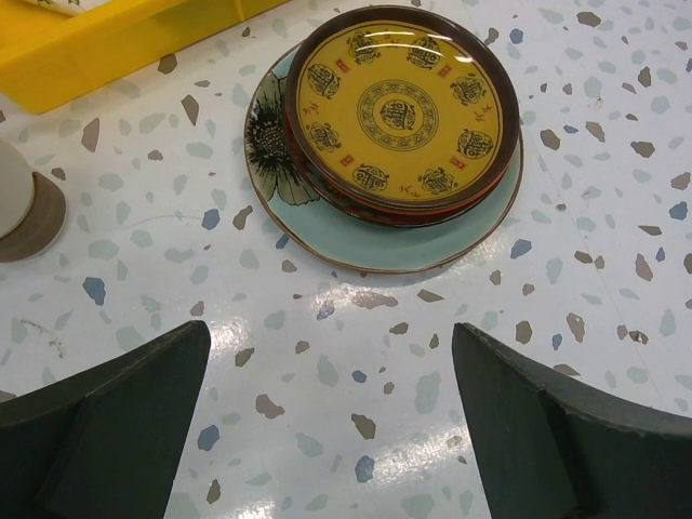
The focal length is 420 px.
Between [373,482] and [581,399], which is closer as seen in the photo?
[581,399]

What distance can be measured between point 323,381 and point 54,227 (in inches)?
8.03

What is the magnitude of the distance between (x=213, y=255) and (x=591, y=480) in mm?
265

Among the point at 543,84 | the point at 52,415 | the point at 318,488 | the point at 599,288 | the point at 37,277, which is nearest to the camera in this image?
the point at 52,415

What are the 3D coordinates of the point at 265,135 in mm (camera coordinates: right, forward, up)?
(-62, 297, 90)

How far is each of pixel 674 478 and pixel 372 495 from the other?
24.1 cm

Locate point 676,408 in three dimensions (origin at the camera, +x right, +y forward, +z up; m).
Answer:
(0.221, 0.285, -0.099)

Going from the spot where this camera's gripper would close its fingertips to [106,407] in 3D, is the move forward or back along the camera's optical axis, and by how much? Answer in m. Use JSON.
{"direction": "back", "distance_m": 0.062}

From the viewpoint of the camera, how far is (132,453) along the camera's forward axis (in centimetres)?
9.6

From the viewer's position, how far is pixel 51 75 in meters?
0.280

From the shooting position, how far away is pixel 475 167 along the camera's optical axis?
0.884 ft

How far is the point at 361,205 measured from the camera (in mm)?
259

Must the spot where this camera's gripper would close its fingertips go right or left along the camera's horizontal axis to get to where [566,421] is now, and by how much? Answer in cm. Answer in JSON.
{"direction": "right", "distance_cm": 4.5}

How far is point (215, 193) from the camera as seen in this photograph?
0.302 metres

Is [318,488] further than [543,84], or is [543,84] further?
[543,84]

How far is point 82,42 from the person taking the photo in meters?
0.265

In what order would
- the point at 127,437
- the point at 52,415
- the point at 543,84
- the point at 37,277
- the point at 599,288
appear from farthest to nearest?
the point at 543,84
the point at 599,288
the point at 37,277
the point at 127,437
the point at 52,415

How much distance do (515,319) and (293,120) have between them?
0.199m

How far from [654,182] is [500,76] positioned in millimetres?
158

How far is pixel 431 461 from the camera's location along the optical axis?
0.875ft

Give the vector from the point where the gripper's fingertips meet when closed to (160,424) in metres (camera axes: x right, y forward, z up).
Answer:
(-0.042, -0.038, -0.018)

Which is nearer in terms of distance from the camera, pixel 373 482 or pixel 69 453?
pixel 69 453

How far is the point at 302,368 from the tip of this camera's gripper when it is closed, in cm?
13.7

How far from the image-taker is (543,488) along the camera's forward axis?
0.080m

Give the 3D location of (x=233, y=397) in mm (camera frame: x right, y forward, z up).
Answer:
(-77, 269, -86)

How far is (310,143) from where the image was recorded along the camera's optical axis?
0.253m

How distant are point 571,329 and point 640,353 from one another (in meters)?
0.052
